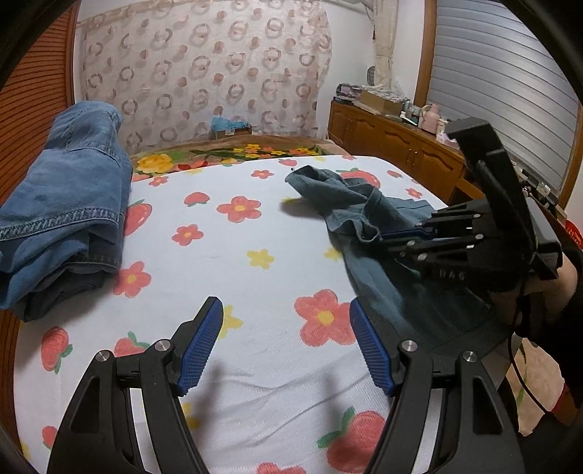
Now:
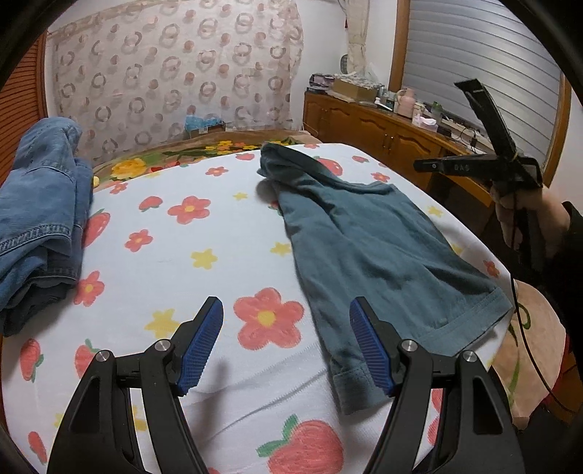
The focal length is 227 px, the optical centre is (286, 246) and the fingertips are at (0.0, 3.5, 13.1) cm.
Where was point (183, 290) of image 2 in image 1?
[241, 287]
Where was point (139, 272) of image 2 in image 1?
[189, 266]
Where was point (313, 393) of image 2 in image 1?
[367, 386]
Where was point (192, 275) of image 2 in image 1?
[249, 274]
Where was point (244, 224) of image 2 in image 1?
[297, 227]
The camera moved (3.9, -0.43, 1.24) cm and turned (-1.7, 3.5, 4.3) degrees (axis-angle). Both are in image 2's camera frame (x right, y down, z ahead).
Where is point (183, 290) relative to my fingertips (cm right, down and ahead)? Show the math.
Same point in image 1: (241, 287)
Lens distortion: too large to triangulate
Depth: about 17.3 cm
Right of the camera: about -8.6 cm
Down from the camera: about 3.7 cm
From the fingertips = (right, down, depth) - fingertips = (-8.6, 3.7, 17.3) - (0.0, 3.5, 13.1) = (-8.6, 0.2, 4.2) cm
If I closed now, would that point be between the fingertips? no
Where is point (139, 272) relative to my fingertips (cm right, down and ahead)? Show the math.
Same point in image 1: (189, 266)
Lens distortion: too large to triangulate
Depth: about 17.9 cm
Right of the camera: about -13.8 cm
Down from the camera: about 2.4 cm
From the fingertips = (right, down, depth) - fingertips = (-13.8, 2.4, 17.9) - (0.0, 3.5, 13.1) = (-13.8, -1.1, 4.8) cm
If I closed now, would that point be between the fingertips? no
